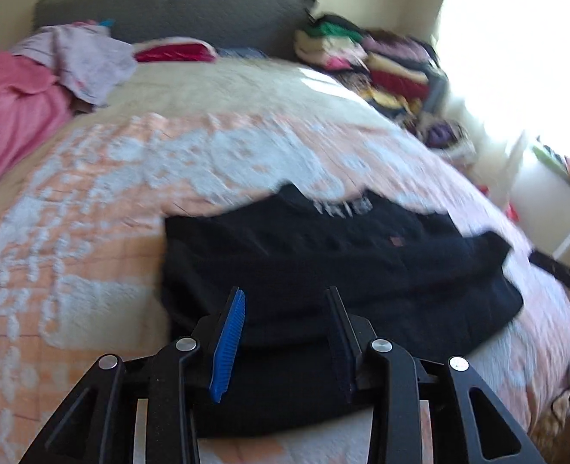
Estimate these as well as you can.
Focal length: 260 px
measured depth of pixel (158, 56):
105.5 centimeters
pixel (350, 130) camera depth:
64.9 centimeters
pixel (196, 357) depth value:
6.9 centimeters
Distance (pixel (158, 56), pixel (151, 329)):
144.2 centimeters
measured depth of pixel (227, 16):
136.1 centimeters
